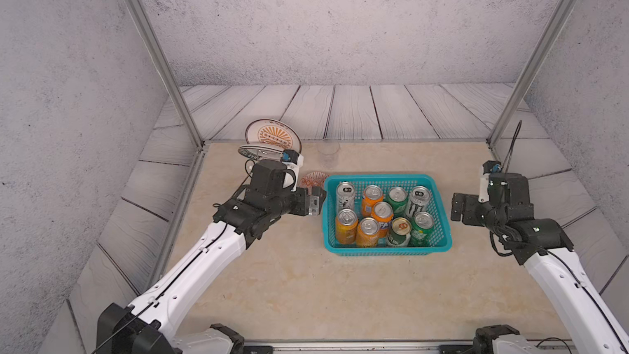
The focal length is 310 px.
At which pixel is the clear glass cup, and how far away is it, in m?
(330, 149), 1.126 m
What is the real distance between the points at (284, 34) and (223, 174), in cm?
53.4
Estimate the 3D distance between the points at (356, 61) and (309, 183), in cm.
43.4
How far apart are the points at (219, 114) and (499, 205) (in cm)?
97.9
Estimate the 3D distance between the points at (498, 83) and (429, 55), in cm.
28.5
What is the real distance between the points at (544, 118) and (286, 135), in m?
0.828
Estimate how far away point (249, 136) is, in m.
1.068
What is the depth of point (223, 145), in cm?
124.7
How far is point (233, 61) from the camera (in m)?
1.011
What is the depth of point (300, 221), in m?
1.003
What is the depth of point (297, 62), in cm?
101.2
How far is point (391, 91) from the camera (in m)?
1.089
